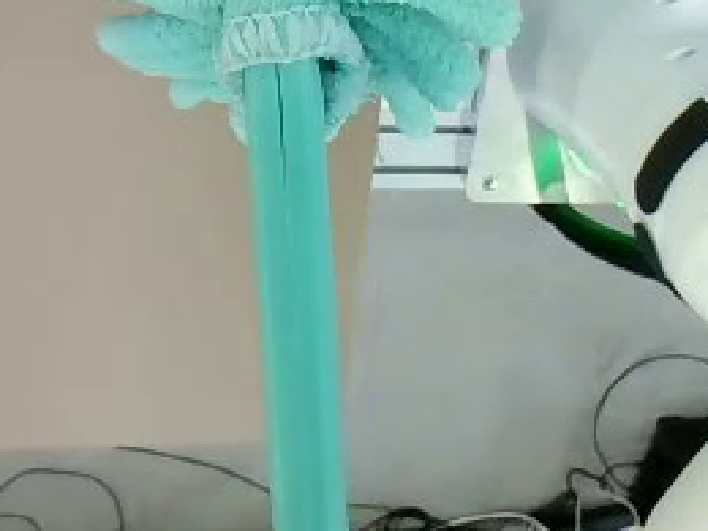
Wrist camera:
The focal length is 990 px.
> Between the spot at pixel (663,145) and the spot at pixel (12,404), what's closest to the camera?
spot at pixel (663,145)
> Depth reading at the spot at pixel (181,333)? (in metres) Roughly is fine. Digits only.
0.51
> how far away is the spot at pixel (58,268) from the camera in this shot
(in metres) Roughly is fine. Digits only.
0.47
